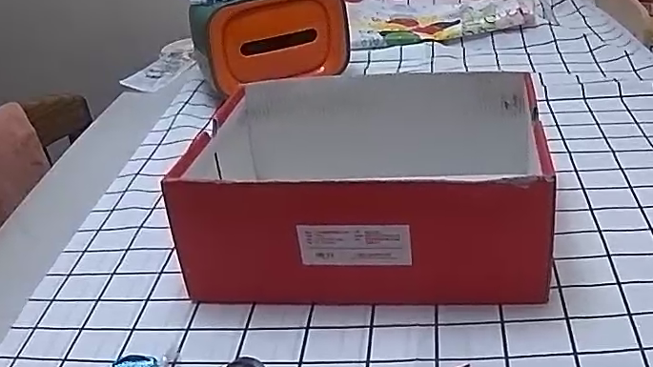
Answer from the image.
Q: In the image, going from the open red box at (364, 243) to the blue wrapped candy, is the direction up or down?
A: Down
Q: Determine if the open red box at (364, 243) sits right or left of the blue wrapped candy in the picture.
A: Right
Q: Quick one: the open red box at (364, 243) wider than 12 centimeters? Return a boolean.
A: True
